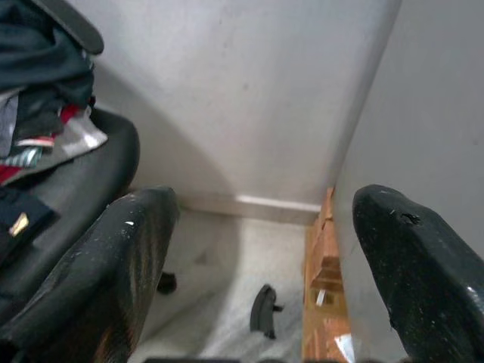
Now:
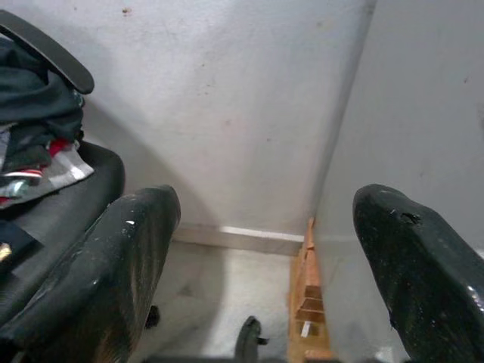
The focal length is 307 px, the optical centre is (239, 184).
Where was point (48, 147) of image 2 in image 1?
[59, 114]
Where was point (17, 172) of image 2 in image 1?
[29, 139]
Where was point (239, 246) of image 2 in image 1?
[254, 216]
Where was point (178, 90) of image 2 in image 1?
[193, 51]
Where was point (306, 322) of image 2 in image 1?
[321, 291]
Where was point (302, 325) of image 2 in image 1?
[317, 294]
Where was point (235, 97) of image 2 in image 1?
[254, 58]
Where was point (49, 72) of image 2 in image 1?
[55, 30]
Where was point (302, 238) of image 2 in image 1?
[318, 208]
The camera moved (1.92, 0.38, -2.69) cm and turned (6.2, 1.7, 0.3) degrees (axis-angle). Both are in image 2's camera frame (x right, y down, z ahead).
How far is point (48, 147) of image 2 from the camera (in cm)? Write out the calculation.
Same point in image 1: (59, 114)
Lens distortion: small
With the camera's turn undone = (59, 114) rotated by (-6.2, -1.7, -0.3) degrees = (50, 148)
Shift in x = 50 - 48 = 2 px, too small to triangulate
Depth ~ 48.7 cm
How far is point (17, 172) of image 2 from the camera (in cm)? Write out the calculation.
Same point in image 1: (29, 139)
Lens distortion: small
With the camera's turn undone = (29, 139) rotated by (-6.2, -1.7, -0.3) degrees = (17, 173)
Shift in y = 173 - 172 = 1 px, too small to triangulate
Depth ~ 45.5 cm
